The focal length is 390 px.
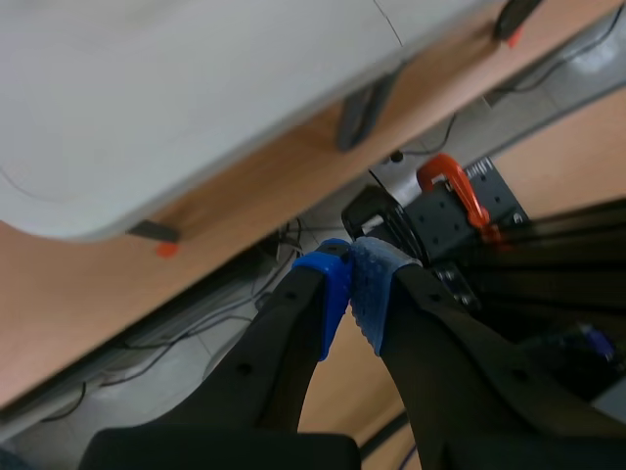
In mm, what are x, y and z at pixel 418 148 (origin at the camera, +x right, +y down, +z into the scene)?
(311, -288, 1171)

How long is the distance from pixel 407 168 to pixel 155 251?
0.893m

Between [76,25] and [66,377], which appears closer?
[76,25]

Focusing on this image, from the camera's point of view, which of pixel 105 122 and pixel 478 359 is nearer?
pixel 478 359

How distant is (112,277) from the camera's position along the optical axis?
443 mm

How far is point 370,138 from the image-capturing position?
1.539 ft

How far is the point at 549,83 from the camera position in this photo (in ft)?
3.903

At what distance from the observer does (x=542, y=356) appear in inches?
17.04

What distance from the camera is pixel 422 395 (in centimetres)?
9.0

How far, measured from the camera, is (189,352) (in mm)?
1137

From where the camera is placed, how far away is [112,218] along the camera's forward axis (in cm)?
23.0

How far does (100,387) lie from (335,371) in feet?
3.213

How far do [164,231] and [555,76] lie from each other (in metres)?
1.313

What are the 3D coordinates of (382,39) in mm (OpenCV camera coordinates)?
(42, -129, 242)

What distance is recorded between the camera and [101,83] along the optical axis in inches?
9.14

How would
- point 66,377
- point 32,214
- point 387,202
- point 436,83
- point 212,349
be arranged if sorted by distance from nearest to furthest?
point 32,214 → point 387,202 → point 436,83 → point 66,377 → point 212,349

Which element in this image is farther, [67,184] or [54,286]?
[54,286]

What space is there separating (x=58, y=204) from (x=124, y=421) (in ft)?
3.650

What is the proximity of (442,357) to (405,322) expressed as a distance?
0.018 metres

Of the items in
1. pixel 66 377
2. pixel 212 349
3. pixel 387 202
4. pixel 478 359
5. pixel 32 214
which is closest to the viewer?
pixel 478 359

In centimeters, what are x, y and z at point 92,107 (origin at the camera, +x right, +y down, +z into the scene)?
(-13.6, -8.2, 23.1)

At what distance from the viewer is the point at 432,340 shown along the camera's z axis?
0.085 meters

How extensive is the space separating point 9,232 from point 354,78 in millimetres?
437
